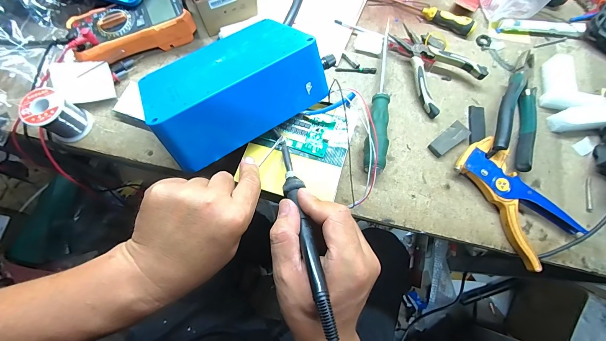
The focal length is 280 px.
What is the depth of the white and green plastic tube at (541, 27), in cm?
45.1
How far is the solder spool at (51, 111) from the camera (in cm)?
37.8
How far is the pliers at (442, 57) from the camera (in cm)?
42.6
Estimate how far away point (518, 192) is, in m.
0.36
